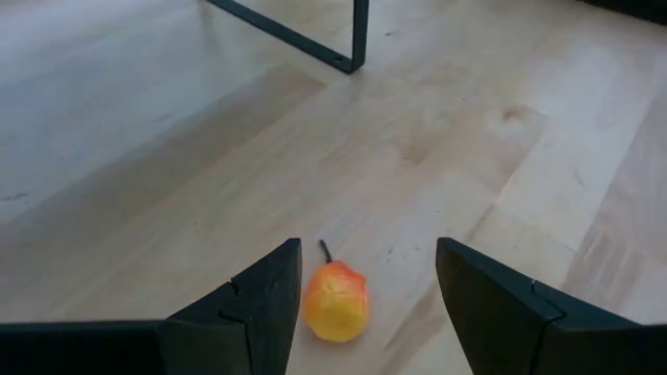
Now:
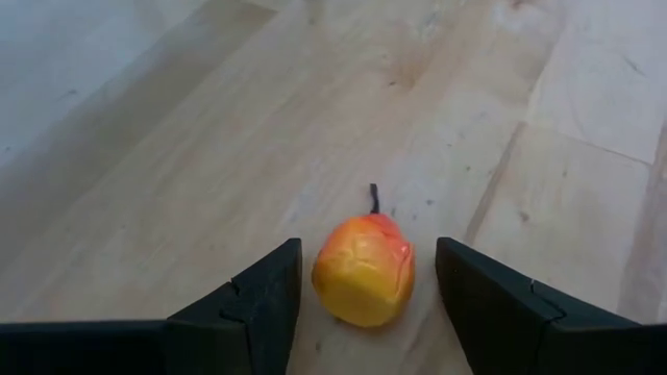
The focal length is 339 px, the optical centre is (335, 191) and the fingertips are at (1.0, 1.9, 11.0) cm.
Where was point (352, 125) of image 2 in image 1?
[371, 183]
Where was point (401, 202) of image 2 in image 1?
[397, 245]
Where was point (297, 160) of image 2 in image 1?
[327, 201]
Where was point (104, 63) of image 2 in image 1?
[188, 99]
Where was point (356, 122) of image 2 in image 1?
[374, 181]
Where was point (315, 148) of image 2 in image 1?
[342, 194]
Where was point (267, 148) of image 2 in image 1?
[306, 188]
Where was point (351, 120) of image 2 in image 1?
[370, 179]
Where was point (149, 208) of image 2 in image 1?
[213, 217]
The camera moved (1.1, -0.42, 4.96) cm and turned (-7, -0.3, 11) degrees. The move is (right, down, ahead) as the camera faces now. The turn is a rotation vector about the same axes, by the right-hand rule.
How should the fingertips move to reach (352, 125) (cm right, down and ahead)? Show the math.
Same point in image 1: (371, 183)
Lens distortion: small
Corrected for the turn = (371, 183) rotated by (7, 0.3, -11) degrees = (367, 134)
Disparity in x = 367 - 352 = 15 px
Pixels from centre = 367 - 335 = 32 px
Depth = (focal length * move right - pixels from centre * move ahead) / disparity = (339 * 1.1 - 32 * 4.96) / 15 = (372.9 - 158.72) / 15 = 214.18 / 15 = 14.3 cm
Right of the camera = (x - centre x) * depth / focal length = (352 - 335) * 14.3 / 339 = 0.7 cm
Down from the camera = (y - centre y) * depth / focal length = (125 - 191) * 14.3 / 339 = -2.8 cm
From the fingertips = (right, down, depth) - fingertips = (0.7, -2.8, 14.3) - (1.0, 1.9, 11.0) = (-0.3, -4.7, 3.3) cm
Would the fingertips close on that exact spot? no
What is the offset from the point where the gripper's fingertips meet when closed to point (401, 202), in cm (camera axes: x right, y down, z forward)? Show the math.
Same point in image 1: (397, 245)
Lens distortion: small
Corrected for the turn = (397, 245) rotated by (7, 0.3, -11) degrees = (403, 191)
Disparity in y = 191 - 202 = -11 px
Pixels from centre = 191 - 191 = 0 px
Depth = (focal length * move down - pixels from centre * move ahead) / disparity = (339 * (-0.42) - 0 * 4.96) / (-11) = (-142.38 - 0) / (-11) = -142.38 / (-11) = 12.9 cm
Right of the camera = (x - centre x) * depth / focal length = (401 - 335) * 12.9 / 339 = 2.5 cm
Down from the camera = (y - centre y) * depth / focal length = (202 - 191) * 12.9 / 339 = 0.4 cm
From the fingertips = (right, down, depth) - fingertips = (2.5, 0.4, 12.9) - (1.0, 1.9, 11.0) = (1.5, -1.5, 1.9) cm
Would the fingertips close on that exact spot? no
